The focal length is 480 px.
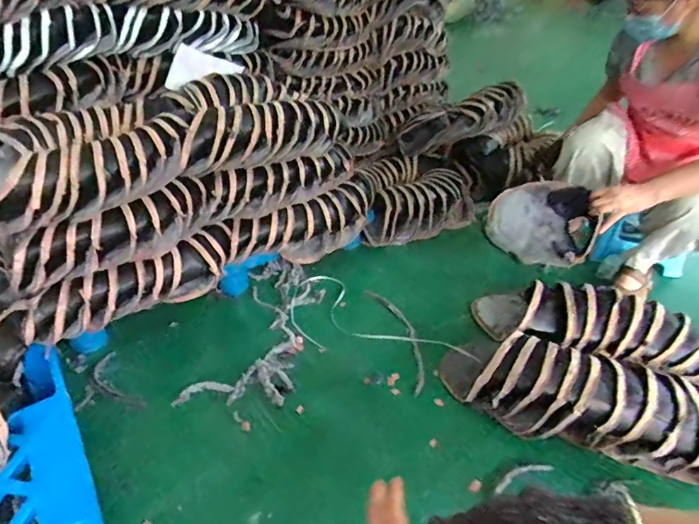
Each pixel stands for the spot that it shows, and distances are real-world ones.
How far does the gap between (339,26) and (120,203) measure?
1.141 m

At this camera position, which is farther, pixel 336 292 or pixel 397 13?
pixel 397 13

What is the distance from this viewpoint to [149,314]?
132.9 cm

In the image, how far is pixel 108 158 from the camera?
105.4cm

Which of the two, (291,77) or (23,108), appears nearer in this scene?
(23,108)

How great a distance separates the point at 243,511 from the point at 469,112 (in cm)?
166.9

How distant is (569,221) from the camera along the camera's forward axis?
3.946 feet

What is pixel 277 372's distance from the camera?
1.186 meters

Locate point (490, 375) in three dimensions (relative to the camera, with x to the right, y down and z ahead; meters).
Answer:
(0.317, 0.257, 1.094)

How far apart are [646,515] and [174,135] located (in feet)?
3.727

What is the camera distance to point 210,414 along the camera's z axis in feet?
3.590

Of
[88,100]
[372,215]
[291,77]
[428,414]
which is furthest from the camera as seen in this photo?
[291,77]

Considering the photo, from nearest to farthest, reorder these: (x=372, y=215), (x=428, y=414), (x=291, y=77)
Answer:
(x=428, y=414)
(x=372, y=215)
(x=291, y=77)

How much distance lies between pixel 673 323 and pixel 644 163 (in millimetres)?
499

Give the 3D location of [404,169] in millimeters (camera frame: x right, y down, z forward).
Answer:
(218, -369, 1913)

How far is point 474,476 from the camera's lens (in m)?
0.997

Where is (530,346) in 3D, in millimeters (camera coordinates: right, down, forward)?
(410, 192, 1103)

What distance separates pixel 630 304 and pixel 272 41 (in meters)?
1.444

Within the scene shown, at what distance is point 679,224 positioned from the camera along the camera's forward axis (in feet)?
3.649

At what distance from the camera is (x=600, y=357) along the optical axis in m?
1.092

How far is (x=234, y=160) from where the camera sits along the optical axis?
125.2cm

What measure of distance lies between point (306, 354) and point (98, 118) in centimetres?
81.8

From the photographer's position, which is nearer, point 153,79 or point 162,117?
point 162,117
